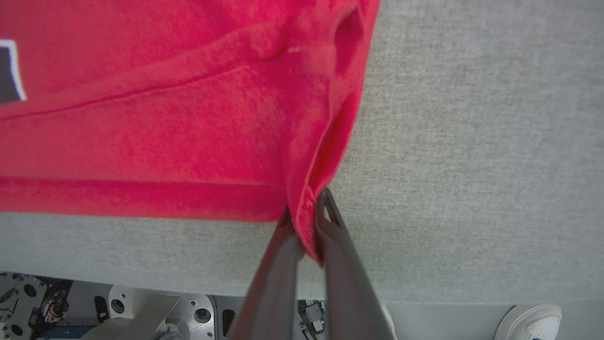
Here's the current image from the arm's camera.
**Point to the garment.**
(x=165, y=117)

